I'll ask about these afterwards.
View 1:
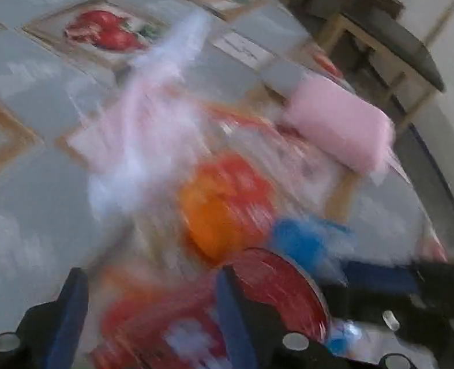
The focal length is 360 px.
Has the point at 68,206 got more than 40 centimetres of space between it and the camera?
No
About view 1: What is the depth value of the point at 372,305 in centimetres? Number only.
14.3
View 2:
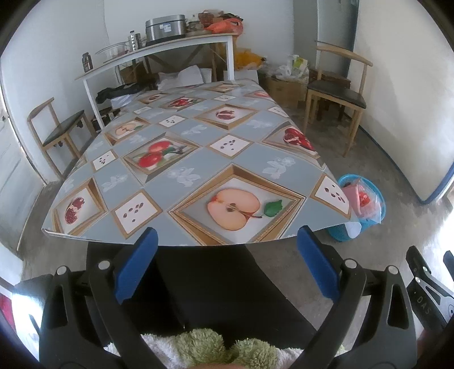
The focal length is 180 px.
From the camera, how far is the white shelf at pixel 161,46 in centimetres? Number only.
76.5
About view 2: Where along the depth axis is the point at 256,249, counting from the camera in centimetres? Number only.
65.3
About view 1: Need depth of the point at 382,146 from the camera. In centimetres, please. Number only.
31.3
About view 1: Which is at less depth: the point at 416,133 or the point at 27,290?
point at 27,290
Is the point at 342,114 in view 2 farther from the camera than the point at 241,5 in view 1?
Yes
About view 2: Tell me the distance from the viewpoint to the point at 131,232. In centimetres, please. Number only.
20.3
